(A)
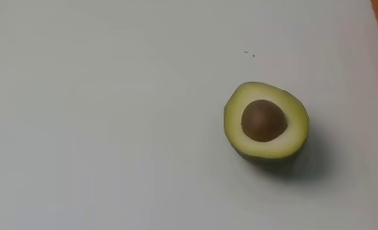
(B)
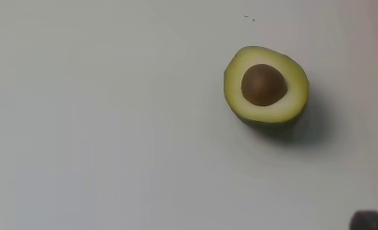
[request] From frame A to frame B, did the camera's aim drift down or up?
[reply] down
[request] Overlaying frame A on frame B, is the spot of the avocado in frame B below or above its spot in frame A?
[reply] above
